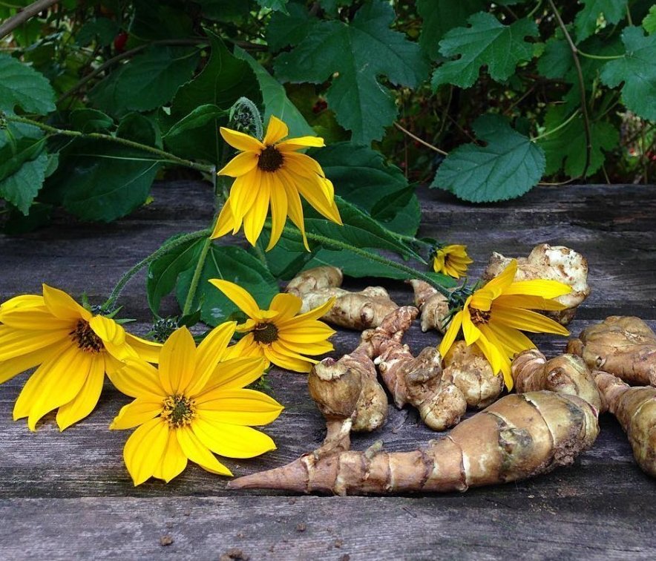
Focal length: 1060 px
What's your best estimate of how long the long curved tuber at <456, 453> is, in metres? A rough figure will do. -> 0.15 metres.
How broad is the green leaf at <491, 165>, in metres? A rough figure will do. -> 0.08 metres.
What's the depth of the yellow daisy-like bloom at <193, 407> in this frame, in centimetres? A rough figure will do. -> 45 centimetres.
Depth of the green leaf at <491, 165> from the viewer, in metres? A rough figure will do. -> 0.72 metres.
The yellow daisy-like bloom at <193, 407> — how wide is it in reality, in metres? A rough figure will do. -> 0.07 metres.
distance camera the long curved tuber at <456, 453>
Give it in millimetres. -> 427 millimetres.
